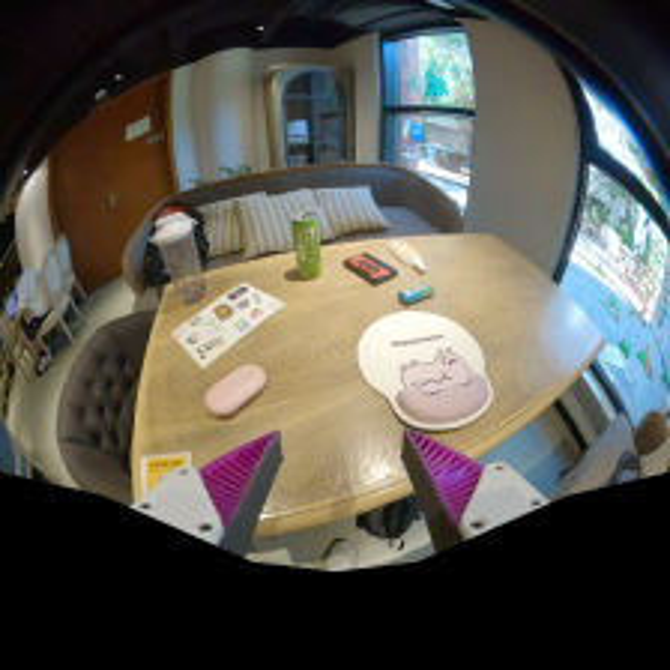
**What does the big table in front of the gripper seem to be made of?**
It seems to be made of light-coloured wood.

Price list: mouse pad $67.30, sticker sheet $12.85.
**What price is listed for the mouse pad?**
$67.30

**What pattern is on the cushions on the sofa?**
The cushions have a striped pattern.

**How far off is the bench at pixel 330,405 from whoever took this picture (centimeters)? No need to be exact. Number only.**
36

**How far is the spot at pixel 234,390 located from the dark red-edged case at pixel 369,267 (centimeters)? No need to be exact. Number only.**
41

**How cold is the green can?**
The photo can't show how cold the can is, so I can't tell.

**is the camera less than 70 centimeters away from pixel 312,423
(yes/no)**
yes

